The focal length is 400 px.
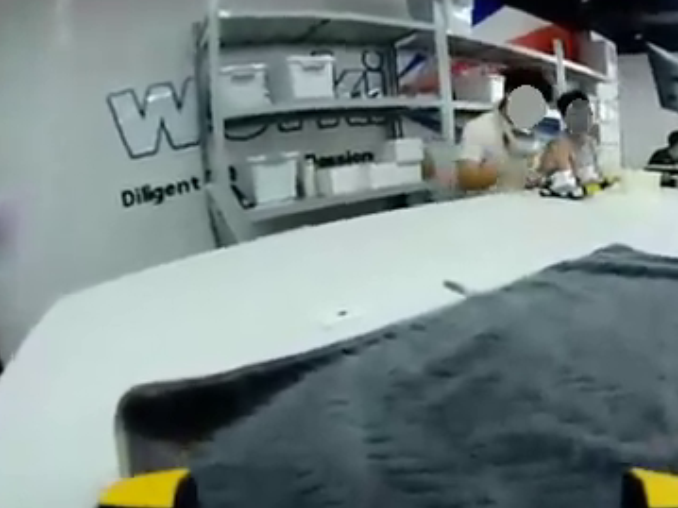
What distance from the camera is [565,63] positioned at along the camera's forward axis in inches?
127.75

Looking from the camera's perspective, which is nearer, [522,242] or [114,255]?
[522,242]

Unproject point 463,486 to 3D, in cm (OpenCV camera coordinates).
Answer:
(5.9, 11.8, 17.0)

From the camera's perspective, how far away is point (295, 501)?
17.7cm

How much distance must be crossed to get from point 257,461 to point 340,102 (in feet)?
6.987

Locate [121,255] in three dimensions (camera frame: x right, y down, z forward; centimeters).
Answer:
(-137.6, -2.4, 222.4)

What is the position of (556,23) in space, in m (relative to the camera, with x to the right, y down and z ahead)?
(2.597, -3.140, 3.977)

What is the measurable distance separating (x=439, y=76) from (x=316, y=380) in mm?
2555

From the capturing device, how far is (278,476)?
0.198 meters

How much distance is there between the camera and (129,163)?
218.5cm

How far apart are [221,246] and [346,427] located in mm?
2419

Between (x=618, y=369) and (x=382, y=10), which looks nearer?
(x=618, y=369)

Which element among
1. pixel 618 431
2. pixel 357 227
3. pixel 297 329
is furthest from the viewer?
pixel 357 227

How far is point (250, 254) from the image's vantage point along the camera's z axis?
0.817 metres

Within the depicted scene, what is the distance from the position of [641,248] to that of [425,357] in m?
0.492

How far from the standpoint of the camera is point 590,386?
0.734 ft

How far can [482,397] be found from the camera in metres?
0.240

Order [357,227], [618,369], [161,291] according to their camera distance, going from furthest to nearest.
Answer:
[357,227] > [161,291] > [618,369]

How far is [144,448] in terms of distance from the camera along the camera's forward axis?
0.700 ft

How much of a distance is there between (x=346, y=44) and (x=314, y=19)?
0.717 meters

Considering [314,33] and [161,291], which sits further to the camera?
[314,33]

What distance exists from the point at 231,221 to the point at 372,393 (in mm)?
1356

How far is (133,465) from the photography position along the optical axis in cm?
20.0
